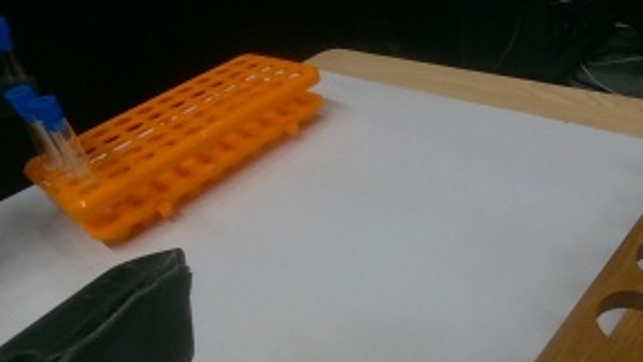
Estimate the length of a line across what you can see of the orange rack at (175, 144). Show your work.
Real size ≈ 23.7 cm
Edges: (63, 207), (319, 73)
Apparent size = √((319 − 63)² + (207 − 73)²) = 289 px
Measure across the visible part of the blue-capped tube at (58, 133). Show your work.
Real size ≈ 5.8 cm
Edges: (39, 98), (83, 178)
Apparent size = √((83 − 39)² + (178 − 98)²) = 91 px
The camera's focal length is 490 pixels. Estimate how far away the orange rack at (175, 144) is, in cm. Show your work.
Distance from the camera = focal length × real size / apparent size = 490 × 23.7 / 289 = 40.2 cm
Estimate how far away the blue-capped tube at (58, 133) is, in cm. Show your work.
Distance from the camera = focal length × real size / apparent size = 490 × 5.8 / 91 = 31.2 cm
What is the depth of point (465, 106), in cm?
44.7
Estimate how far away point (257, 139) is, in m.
0.43
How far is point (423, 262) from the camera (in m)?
0.30
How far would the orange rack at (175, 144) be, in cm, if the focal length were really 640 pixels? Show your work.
Distance from the camera = focal length × real size / apparent size = 640 × 23.7 / 289 = 52.5 cm
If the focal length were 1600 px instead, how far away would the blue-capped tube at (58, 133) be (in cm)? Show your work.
Distance from the camera = focal length × real size / apparent size = 1600 × 5.8 / 91 = 102.0 cm
